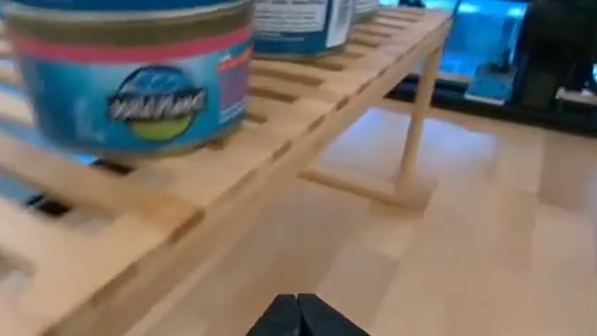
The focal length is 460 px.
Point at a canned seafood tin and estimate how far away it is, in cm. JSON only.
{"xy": [137, 76], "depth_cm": 12.9}
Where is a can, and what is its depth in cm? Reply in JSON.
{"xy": [304, 2], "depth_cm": 22.3}
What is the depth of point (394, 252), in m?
0.382
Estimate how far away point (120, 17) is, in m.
0.119
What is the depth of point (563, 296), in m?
0.342
